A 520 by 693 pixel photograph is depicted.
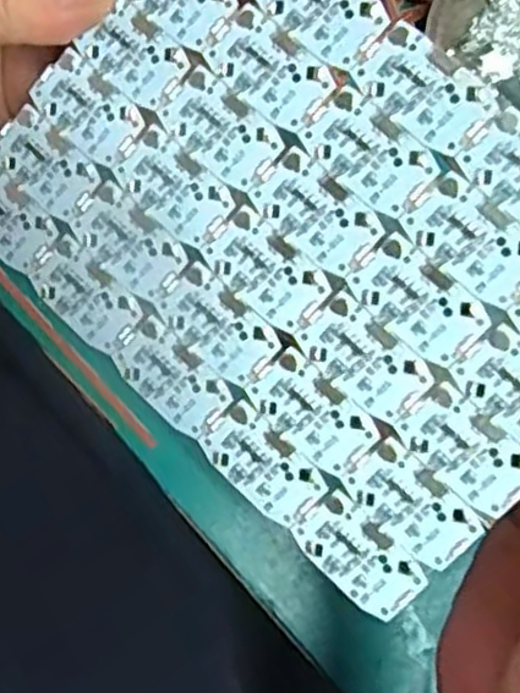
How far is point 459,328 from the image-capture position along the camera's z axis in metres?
0.187

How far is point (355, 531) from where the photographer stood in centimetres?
20.3

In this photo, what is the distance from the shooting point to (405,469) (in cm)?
19.7

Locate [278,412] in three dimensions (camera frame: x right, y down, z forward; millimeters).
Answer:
(4, 15, 200)

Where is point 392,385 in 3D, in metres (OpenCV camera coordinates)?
(0.029, 0.008, 0.193)

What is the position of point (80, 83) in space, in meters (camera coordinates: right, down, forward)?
(-0.044, -0.065, 0.194)

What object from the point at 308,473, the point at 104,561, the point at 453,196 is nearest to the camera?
the point at 453,196

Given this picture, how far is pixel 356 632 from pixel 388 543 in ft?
0.527

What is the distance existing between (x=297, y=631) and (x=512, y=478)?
18.2cm

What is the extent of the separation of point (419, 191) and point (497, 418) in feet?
0.172

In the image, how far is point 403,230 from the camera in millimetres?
185

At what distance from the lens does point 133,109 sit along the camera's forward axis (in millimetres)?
192

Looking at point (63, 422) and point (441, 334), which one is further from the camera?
point (63, 422)

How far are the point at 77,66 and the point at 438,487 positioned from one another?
130 mm

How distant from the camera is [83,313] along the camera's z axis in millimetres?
206

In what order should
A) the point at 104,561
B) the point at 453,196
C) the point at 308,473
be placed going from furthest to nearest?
1. the point at 104,561
2. the point at 308,473
3. the point at 453,196

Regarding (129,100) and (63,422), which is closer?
(129,100)

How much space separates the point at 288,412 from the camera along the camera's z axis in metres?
0.200

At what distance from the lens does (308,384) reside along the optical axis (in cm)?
19.7

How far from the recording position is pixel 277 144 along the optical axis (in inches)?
7.33

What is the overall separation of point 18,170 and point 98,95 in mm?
29

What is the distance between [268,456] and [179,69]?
0.311 ft

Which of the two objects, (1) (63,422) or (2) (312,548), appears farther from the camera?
(1) (63,422)
